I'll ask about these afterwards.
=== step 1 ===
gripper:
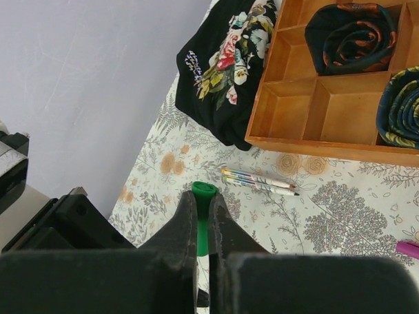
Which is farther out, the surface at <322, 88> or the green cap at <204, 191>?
the surface at <322, 88>
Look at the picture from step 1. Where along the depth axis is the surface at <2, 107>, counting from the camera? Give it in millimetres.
~559 millimeters
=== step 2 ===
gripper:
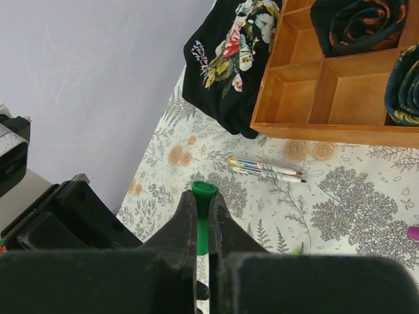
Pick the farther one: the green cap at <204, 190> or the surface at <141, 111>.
the surface at <141, 111>
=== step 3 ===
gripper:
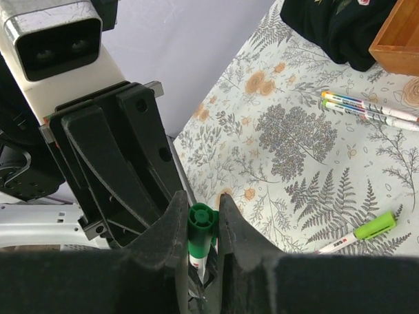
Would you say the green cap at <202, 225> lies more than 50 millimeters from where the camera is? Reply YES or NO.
YES
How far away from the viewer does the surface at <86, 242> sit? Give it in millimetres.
~427 millimeters
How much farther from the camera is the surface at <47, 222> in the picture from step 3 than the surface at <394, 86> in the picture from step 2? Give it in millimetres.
123 millimeters
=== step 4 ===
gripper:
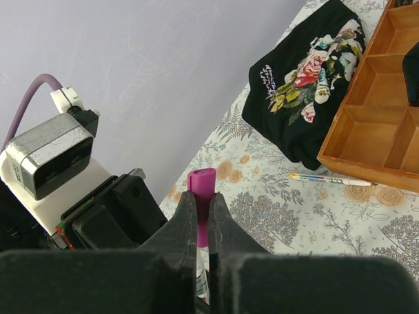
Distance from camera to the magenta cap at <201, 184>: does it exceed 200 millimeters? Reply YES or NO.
NO
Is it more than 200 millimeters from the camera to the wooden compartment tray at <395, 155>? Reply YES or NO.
YES
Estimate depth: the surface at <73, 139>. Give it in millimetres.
~173 millimeters
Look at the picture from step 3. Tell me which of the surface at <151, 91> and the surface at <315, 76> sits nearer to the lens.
the surface at <151, 91>
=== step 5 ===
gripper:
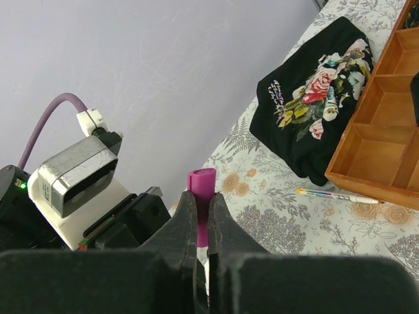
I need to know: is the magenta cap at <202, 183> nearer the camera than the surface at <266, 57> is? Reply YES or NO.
YES
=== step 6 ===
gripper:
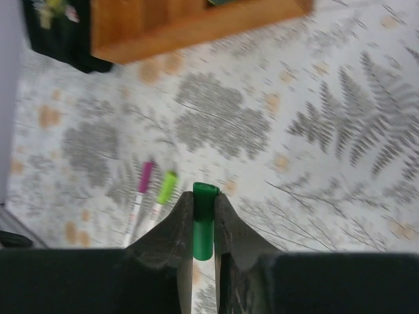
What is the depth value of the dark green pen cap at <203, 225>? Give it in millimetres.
~146 millimeters
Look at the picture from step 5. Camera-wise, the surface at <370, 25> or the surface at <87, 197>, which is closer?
the surface at <87, 197>
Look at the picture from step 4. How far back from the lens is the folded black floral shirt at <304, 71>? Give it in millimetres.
~527 millimeters
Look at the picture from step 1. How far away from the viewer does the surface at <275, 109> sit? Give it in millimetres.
~465 millimeters
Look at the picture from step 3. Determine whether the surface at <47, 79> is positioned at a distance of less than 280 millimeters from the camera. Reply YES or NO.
YES
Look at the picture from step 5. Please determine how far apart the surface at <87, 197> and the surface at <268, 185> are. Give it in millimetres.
~411 millimeters
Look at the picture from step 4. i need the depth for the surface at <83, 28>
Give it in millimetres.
~562 millimeters
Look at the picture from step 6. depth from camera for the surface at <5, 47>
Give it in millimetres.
~611 millimeters
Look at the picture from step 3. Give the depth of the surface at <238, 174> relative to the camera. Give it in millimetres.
~491 millimeters
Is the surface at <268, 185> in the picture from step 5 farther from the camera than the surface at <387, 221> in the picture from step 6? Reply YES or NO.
YES
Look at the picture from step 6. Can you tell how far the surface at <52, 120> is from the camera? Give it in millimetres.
~526 millimeters
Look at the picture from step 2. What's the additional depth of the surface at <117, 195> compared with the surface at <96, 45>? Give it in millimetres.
~145 millimeters
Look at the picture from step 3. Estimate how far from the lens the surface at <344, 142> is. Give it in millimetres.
~364 millimeters
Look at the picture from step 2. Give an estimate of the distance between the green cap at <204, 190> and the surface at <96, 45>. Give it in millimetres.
~590 millimeters
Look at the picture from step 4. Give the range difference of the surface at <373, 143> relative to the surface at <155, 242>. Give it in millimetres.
~343 millimeters
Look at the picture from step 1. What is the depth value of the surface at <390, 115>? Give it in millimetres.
~303 millimeters
